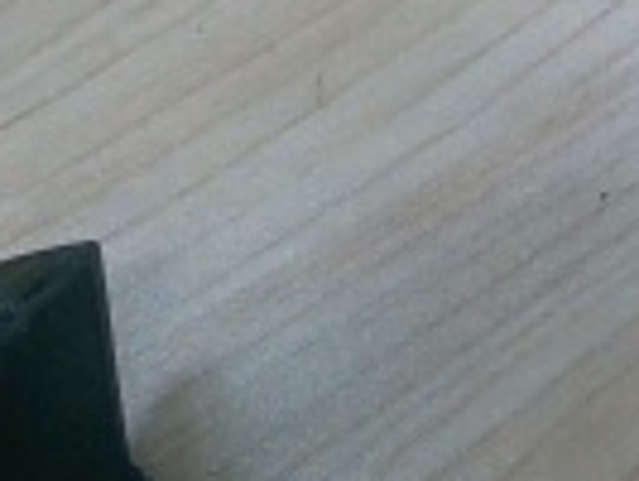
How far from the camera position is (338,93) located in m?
0.115

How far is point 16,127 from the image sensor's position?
0.394 ft

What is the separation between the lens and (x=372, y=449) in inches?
3.84

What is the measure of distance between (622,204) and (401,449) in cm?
3.3

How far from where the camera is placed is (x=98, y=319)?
3.45 inches

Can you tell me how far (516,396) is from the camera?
9.7 cm

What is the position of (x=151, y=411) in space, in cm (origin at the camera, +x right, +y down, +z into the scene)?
(-1.5, 1.6, 10.3)

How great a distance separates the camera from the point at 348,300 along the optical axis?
0.104 meters

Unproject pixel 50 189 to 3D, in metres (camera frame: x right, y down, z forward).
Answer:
(-0.027, -0.005, 0.116)

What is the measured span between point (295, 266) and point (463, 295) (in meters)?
0.017

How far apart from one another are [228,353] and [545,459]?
0.032m

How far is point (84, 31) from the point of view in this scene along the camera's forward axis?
12.4cm

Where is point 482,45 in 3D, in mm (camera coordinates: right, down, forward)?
(18, -22, 115)

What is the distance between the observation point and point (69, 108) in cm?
12.0

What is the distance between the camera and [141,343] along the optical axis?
10.7cm

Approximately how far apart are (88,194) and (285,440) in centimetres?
3.4
